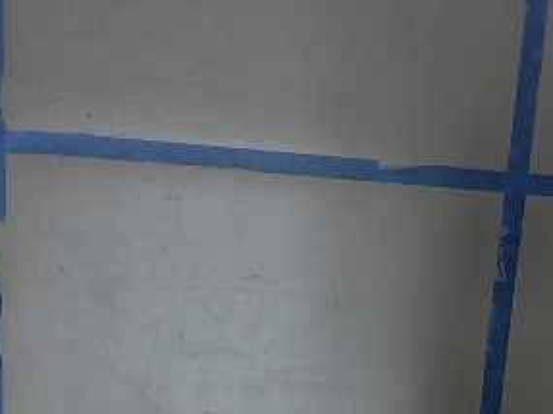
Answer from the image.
is the camera less than 230 millimeters away from the point at <471, 216>
True or false?
false
How far off is the point at <43, 241> from whoever took this picture in millimeters?
435 millimeters
Give me the range from the camera to the point at <155, 370>. In millimeters, please.
434 millimeters
